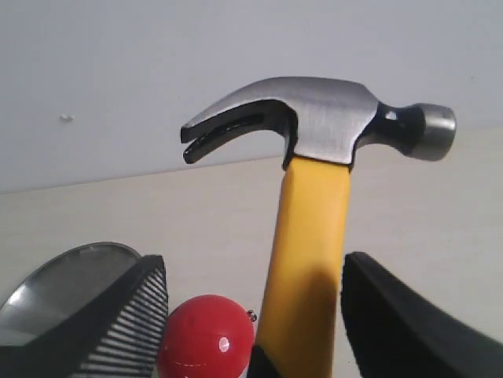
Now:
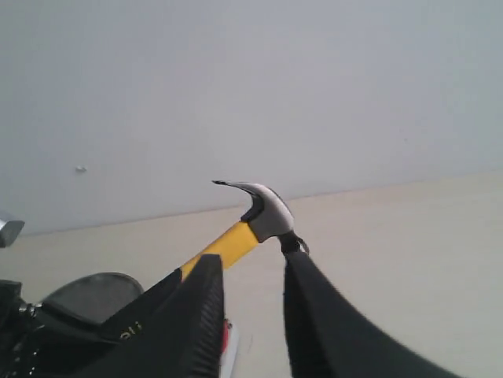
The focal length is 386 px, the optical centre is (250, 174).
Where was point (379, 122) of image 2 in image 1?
[438, 55]
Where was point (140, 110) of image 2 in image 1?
[134, 45]
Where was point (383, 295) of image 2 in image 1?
[445, 278]
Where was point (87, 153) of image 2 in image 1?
[75, 100]
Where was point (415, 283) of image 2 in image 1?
[484, 264]
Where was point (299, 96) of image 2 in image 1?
[337, 23]
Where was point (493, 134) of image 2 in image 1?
out of view
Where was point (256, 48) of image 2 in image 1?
out of view
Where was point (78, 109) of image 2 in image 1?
[57, 45]
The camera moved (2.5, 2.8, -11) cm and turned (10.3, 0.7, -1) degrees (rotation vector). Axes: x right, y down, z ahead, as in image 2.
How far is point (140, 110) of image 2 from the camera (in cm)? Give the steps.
Same point in image 1: (134, 45)
Lens distortion: small
Corrected for the turn = (134, 45) rotated by (-10.3, -0.7, 1) degrees = (135, 116)
Disparity in y = 116 - 110 = 6 px, too small to triangulate
Depth by eye ~ 65.2 cm
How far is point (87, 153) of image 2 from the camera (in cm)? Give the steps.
Same point in image 1: (75, 100)
Lens distortion: small
Corrected for the turn = (75, 100) rotated by (-10.3, -0.7, 1) degrees = (73, 167)
Disparity in x = 73 - 87 = -14 px
Pixels from centre = 73 - 250 = -177 px
Depth = (focal length * move right - pixels from centre * move ahead) / disparity = (386 * 2.5 - (-177) * (-11)) / (-14) = (965 - 1947) / (-14) = -982 / (-14) = 70.1 cm
